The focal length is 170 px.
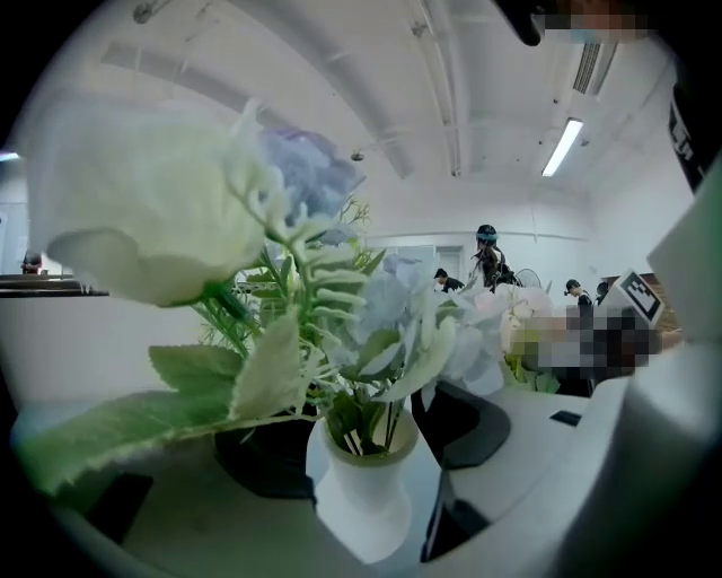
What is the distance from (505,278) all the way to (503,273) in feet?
0.132

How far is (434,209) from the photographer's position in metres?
3.387

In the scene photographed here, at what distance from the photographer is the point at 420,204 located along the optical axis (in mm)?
3528

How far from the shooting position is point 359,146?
279.7cm

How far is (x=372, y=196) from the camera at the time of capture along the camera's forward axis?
4036mm

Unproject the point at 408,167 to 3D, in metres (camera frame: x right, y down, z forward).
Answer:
(0.963, -2.715, 3.291)

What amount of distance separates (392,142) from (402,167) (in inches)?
29.27

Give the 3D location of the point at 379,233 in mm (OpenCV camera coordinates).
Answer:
(335, -1357, 4029)

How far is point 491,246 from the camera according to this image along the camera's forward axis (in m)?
1.233

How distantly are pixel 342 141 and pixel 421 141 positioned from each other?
1.494 metres

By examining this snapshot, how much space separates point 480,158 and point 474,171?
0.409 meters

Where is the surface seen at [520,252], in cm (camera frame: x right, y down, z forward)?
(302.0, -71.3, 261.8)

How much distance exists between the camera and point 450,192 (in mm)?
3186

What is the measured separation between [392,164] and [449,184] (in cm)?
133.9

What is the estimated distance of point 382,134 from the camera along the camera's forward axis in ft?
7.940

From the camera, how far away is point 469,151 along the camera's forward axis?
2256mm

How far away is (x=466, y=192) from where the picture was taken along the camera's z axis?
302.6 cm
